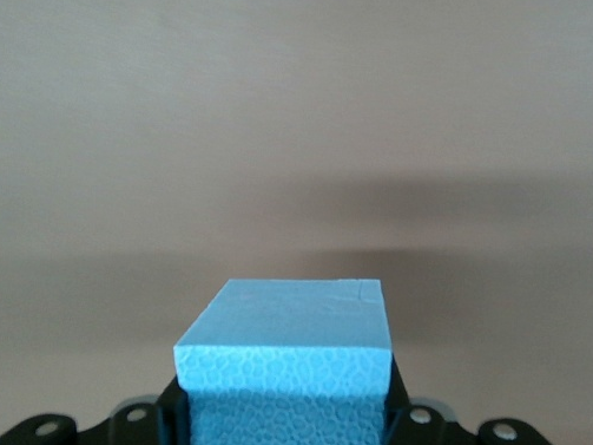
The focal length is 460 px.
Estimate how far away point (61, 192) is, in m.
0.30
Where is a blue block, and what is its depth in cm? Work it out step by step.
Pixel: (284, 360)
Opposite edges: (179, 383), (388, 383)
Span in the image = 388 - 179 = 209 px
Real span ≈ 5.9 cm
Depth = focal length * real span / span in the image = 460 * 5.9 / 209 = 13.0 cm
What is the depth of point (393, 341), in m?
0.33
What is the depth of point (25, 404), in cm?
32.7
